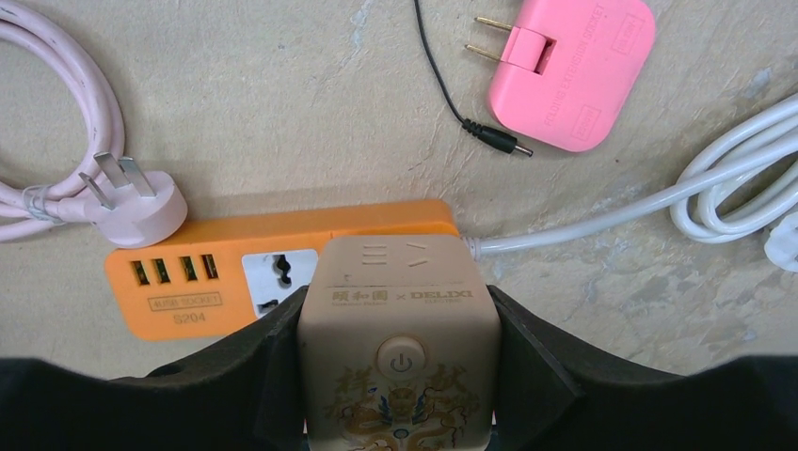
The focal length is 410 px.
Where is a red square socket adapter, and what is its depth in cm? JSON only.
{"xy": [580, 42], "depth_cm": 17.2}
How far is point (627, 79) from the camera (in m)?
0.178
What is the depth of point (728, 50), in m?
0.190
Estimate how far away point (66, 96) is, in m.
0.184
